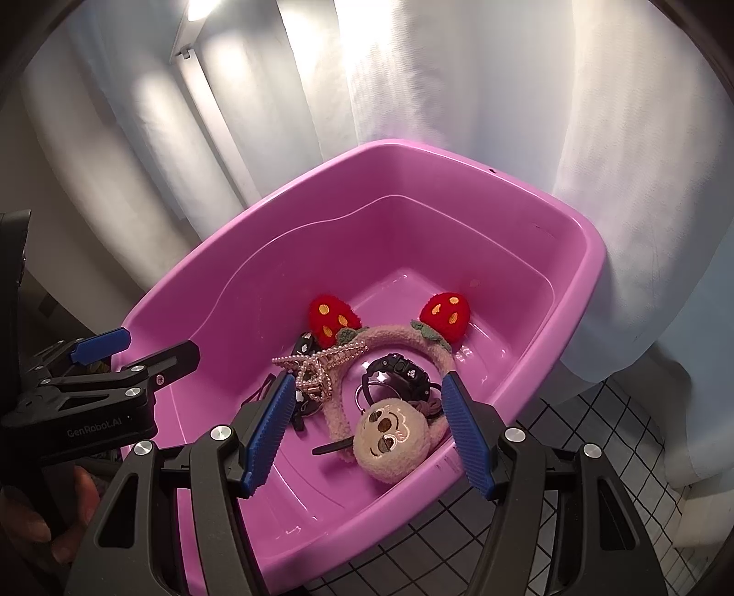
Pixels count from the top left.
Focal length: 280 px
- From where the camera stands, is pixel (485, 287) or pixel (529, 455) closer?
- That would be pixel (529, 455).
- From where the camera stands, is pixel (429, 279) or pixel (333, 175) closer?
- That would be pixel (333, 175).
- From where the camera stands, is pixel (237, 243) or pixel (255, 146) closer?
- That would be pixel (237, 243).
